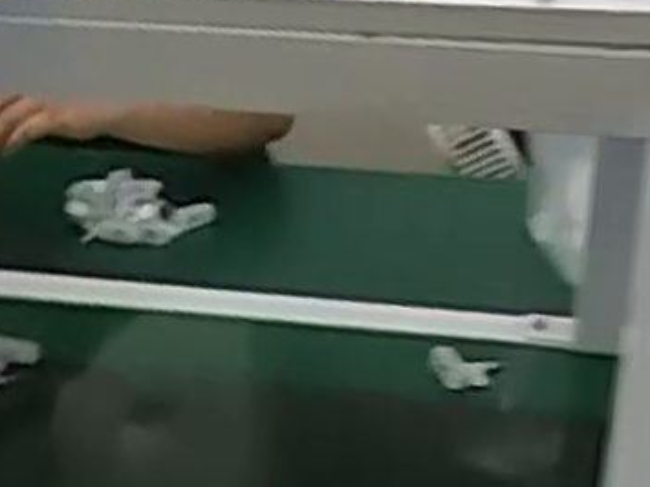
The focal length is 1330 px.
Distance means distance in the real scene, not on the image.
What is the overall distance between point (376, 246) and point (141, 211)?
0.655ft

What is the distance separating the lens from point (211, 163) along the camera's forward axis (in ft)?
3.541

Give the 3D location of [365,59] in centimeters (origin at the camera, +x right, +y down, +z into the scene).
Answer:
(1.7, -7.9, 56.7)

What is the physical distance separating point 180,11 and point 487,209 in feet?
1.833

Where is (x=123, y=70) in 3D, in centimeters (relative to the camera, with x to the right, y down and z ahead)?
(-9.3, -8.0, 60.5)

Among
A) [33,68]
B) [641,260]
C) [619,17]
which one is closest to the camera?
[619,17]

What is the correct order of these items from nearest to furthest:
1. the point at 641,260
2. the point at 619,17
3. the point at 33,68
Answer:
the point at 619,17 < the point at 33,68 < the point at 641,260

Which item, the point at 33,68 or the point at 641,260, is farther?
the point at 641,260

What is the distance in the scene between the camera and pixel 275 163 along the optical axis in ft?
3.574

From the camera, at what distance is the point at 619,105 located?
565 millimetres

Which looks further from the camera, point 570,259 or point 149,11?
point 570,259

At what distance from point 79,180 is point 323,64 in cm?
54.8

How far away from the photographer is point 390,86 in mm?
578

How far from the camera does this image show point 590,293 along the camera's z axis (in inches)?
38.60

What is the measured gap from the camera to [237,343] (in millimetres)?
1008

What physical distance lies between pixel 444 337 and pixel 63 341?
30.2cm

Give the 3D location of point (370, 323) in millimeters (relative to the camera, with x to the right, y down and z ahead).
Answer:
(33, 58, 971)

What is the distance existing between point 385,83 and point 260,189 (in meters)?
0.534

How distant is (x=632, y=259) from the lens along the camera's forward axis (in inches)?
37.46

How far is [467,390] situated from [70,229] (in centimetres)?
35.4

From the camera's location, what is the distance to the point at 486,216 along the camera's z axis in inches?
42.86

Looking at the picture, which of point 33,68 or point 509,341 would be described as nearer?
point 33,68

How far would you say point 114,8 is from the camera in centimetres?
57.2
